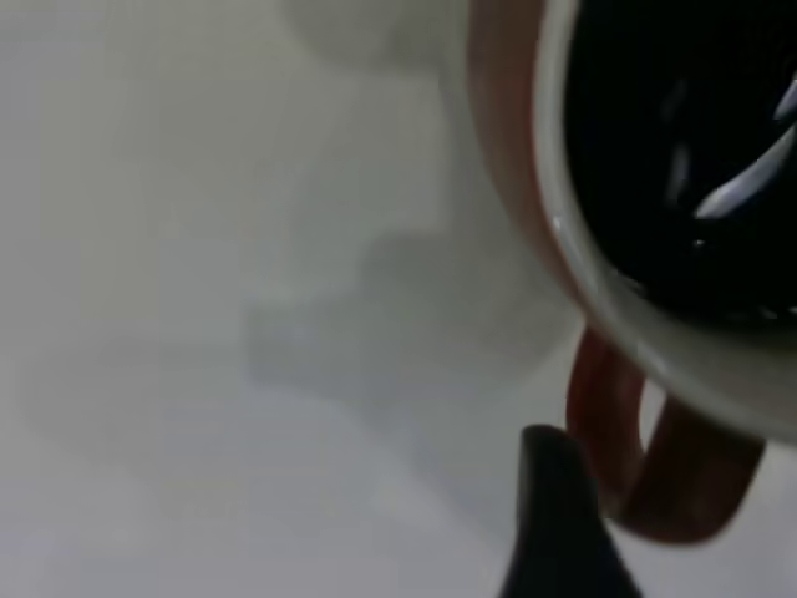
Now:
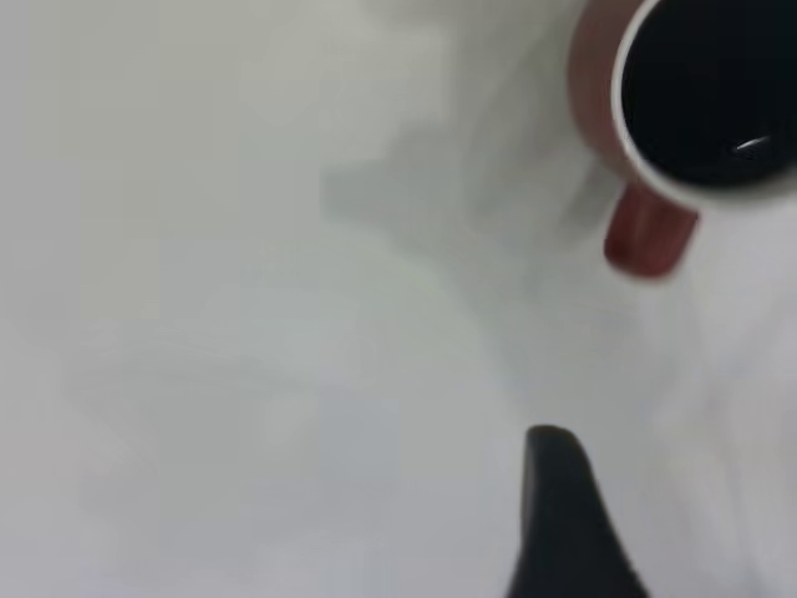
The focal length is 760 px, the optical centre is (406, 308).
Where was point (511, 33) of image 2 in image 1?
out of view
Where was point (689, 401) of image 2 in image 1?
out of view
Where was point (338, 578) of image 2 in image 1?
out of view
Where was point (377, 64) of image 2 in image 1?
out of view
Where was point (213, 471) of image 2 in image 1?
[294, 439]
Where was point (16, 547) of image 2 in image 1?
out of view
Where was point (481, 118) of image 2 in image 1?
out of view
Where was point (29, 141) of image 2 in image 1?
out of view
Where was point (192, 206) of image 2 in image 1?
out of view
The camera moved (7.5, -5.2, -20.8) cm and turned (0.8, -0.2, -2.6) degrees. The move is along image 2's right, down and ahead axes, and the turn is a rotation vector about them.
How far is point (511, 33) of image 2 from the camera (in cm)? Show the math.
In image 1: out of view, so can't triangulate
Depth by eye ≈ 32.8 cm
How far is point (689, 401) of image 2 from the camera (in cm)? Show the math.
In image 1: out of view, so can't triangulate
Depth by eye ≈ 38.4 cm
